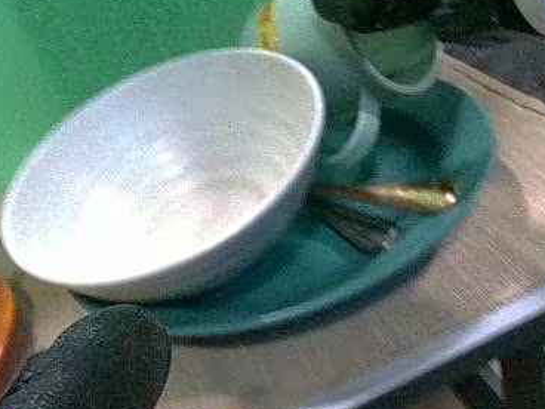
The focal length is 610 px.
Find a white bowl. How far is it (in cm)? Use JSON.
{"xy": [168, 177], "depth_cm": 32.1}
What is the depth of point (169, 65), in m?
0.316
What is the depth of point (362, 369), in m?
0.234
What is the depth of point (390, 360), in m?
0.233
